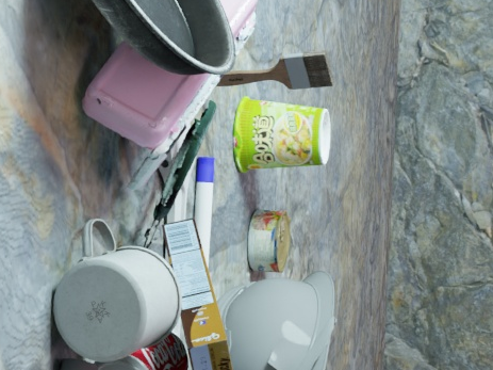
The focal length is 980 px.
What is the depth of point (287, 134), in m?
1.19
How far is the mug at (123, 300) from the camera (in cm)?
76.8
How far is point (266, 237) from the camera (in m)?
1.31
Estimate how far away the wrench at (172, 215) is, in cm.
98.6
